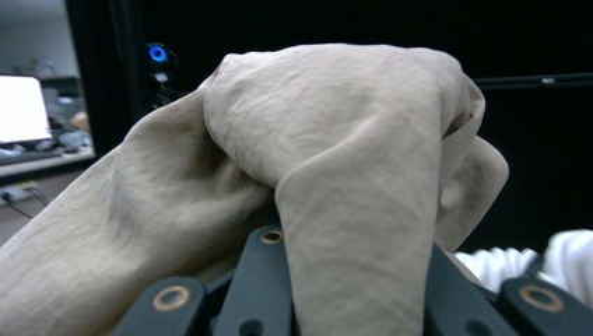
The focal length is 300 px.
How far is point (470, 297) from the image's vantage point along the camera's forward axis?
6.0 centimetres

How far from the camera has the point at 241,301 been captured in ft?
0.196

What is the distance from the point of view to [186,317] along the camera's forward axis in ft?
0.190

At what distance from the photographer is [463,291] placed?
6.1 centimetres

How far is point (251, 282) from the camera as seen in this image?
65mm

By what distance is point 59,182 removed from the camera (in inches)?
58.80

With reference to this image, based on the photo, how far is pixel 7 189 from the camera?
1.294m

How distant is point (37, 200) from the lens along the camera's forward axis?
1350mm
